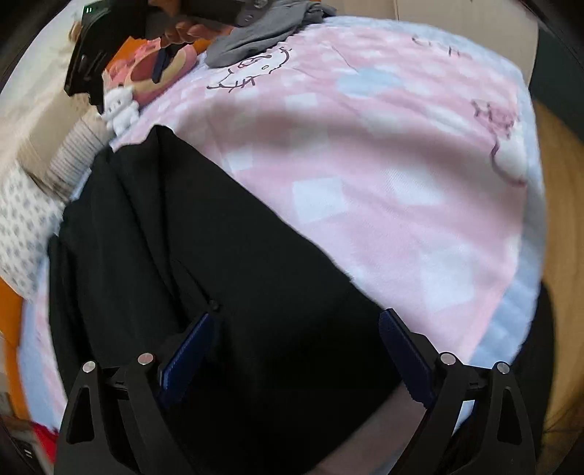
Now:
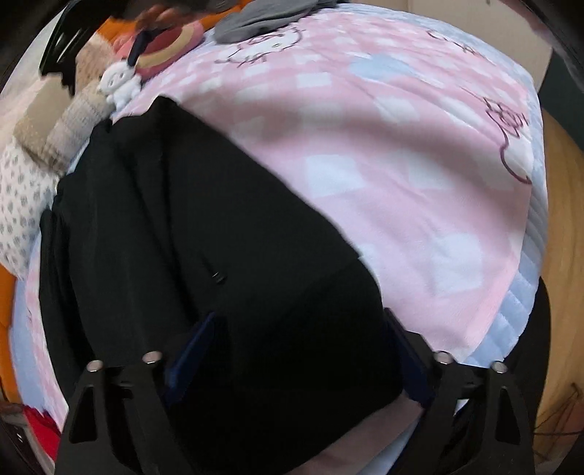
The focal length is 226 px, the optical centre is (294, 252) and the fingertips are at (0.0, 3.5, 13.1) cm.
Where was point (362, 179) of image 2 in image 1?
[349, 201]
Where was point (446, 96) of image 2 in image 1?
[433, 104]
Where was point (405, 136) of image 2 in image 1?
[392, 152]
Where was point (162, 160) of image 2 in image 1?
[159, 189]
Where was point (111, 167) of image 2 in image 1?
[112, 197]
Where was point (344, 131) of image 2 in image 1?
[330, 152]
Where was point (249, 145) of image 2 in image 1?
[239, 173]
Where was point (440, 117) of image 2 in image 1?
[427, 128]
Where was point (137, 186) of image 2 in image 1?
[136, 215]
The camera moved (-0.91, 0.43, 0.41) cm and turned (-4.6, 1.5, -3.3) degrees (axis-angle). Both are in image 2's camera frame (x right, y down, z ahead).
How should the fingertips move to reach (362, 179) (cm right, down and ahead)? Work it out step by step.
In image 1: (349, 201)
Lens distortion: too large to triangulate
Estimated depth ≈ 13.8 cm
Right of the camera ≈ 4.4 cm
Down from the camera ≈ -4.8 cm
From the fingertips = (right, down, depth) − fingertips = (4.4, -4.8, 13.8) − (0.0, 3.5, 13.1) = (4.4, -8.3, 0.7) cm
Between the fingers? no
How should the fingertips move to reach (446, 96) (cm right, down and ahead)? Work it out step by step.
In image 1: (433, 104)
Lens distortion: too large to triangulate
Estimated depth ≈ 14.6 cm
Right of the camera ≈ 15.4 cm
Down from the camera ≈ -15.8 cm
From the fingertips = (right, down, depth) − fingertips = (15.4, -15.8, 14.6) − (0.0, 3.5, 13.1) = (15.4, -19.3, 1.5) cm
Between the fingers? no
